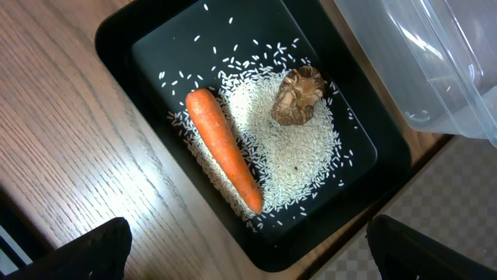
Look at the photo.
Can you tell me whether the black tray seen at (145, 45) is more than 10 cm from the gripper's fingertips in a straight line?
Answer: yep
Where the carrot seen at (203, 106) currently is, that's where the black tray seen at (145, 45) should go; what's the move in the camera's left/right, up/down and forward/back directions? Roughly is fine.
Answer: right: 6 cm, down: 6 cm and back: 2 cm
